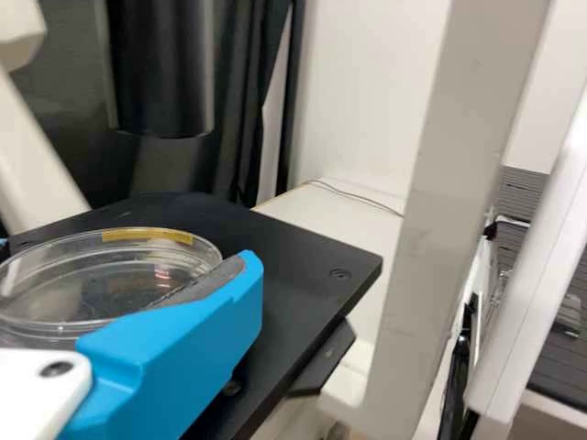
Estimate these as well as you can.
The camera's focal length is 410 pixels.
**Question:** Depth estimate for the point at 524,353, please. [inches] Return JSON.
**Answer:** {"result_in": 6.9}

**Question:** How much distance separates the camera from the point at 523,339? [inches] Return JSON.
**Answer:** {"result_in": 6.9}

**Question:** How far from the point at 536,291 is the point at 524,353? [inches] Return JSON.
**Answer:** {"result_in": 1.1}

